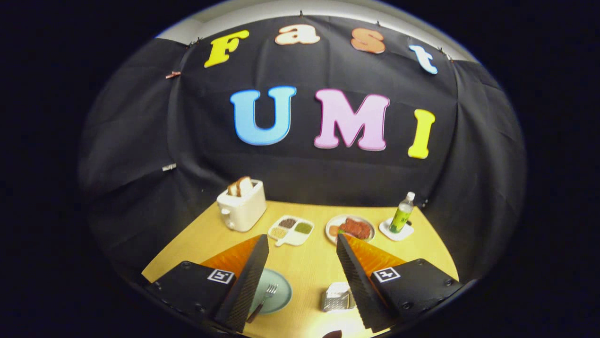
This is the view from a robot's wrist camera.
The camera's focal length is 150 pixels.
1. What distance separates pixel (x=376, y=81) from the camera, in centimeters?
53.6 centimeters
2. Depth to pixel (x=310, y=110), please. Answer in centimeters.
63.2 centimeters
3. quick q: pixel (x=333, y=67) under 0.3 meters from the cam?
no
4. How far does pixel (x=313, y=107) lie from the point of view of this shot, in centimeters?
62.5 centimeters
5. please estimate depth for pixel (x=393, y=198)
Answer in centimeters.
75.2 centimeters
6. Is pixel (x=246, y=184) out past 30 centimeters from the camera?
yes
